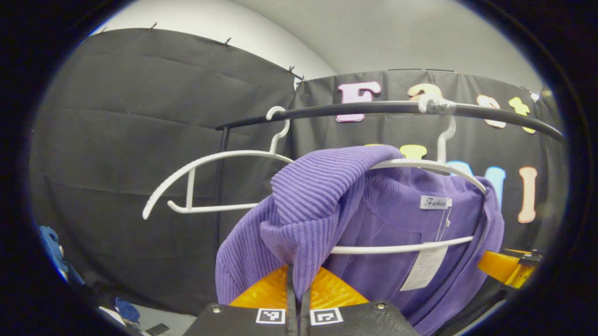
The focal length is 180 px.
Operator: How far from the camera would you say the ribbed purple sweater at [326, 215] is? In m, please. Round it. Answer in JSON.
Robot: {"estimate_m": 0.10}
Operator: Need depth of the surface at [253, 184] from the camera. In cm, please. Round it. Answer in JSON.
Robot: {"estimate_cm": 98}
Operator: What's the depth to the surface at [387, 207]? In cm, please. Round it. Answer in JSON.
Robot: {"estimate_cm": 15}
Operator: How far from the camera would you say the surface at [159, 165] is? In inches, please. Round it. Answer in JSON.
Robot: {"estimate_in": 26}
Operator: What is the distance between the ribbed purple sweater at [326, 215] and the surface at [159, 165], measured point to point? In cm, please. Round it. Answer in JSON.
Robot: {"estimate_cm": 88}
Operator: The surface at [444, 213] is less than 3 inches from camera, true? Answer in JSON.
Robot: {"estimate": false}
